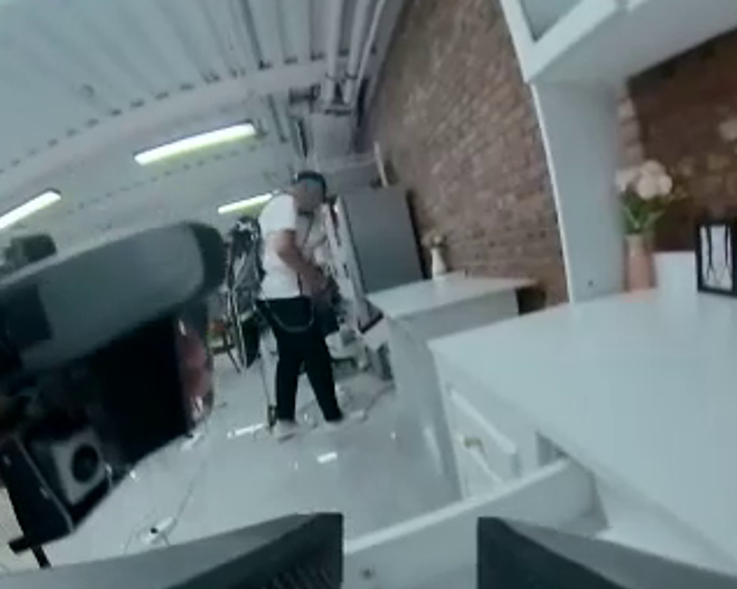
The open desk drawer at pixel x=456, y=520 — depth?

About 0.9 feet

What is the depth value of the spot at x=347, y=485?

About 5.1 feet

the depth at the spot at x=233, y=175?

About 16.0 feet

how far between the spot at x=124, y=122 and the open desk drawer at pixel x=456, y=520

About 13.1 feet

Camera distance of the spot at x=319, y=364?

About 7.5 feet

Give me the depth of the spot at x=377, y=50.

About 8.8 feet

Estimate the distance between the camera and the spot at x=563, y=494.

About 0.9 feet

